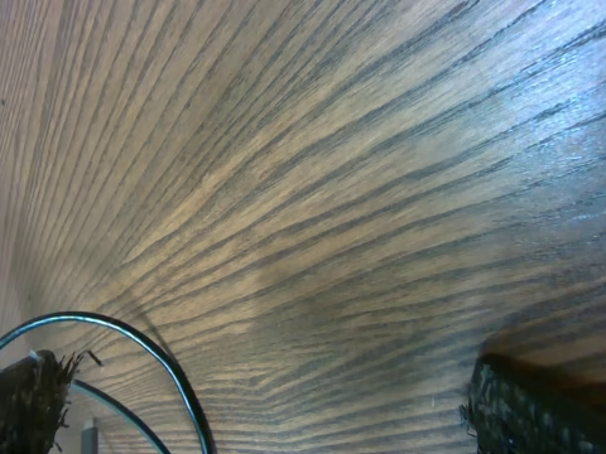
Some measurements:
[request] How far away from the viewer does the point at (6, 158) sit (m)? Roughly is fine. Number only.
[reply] 0.27
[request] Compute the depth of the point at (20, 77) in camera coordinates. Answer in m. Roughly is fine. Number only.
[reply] 0.23
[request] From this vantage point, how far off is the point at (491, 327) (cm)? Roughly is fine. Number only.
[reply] 10
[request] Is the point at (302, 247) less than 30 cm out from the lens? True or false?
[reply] true
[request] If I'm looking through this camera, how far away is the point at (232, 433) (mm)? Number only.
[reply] 175
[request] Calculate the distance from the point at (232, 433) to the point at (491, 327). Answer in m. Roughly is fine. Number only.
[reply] 0.13
